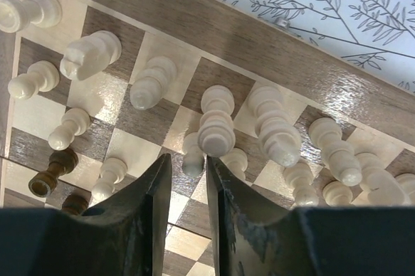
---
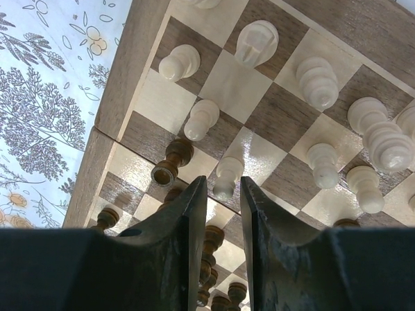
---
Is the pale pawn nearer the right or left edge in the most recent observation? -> Right.
